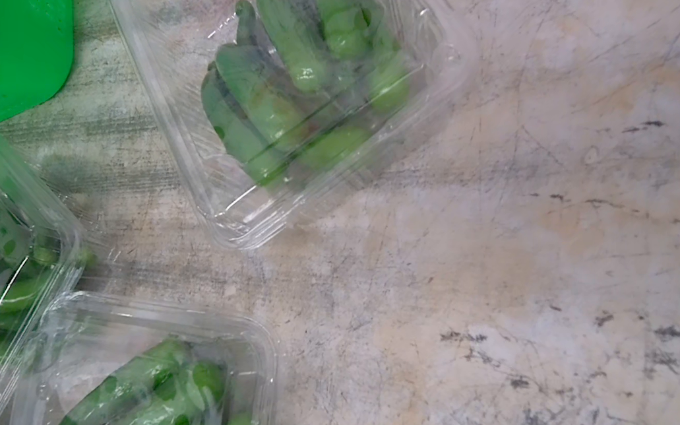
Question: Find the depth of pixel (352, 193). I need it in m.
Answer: 0.243 m

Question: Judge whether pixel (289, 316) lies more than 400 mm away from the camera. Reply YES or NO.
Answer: NO

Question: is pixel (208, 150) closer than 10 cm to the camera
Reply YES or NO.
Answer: NO

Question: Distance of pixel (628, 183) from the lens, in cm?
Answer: 20.1 cm

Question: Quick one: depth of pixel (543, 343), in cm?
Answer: 19.5 cm

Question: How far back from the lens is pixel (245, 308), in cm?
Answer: 24.9 cm

